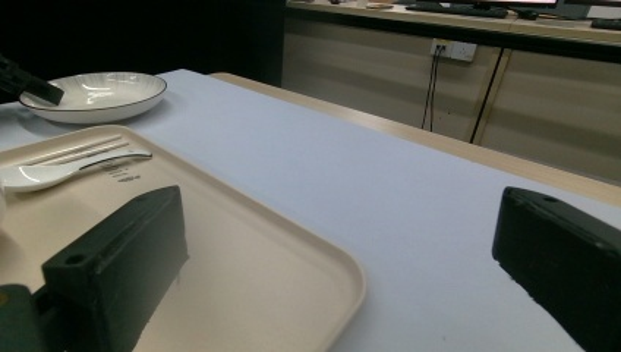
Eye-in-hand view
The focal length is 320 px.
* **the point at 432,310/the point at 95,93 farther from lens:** the point at 95,93
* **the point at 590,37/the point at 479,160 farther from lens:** the point at 590,37
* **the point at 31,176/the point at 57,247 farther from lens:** the point at 31,176
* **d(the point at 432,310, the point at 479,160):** 28.6 centimetres
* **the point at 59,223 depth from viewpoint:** 25.4 centimetres
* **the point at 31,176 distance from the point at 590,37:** 121.1 centimetres
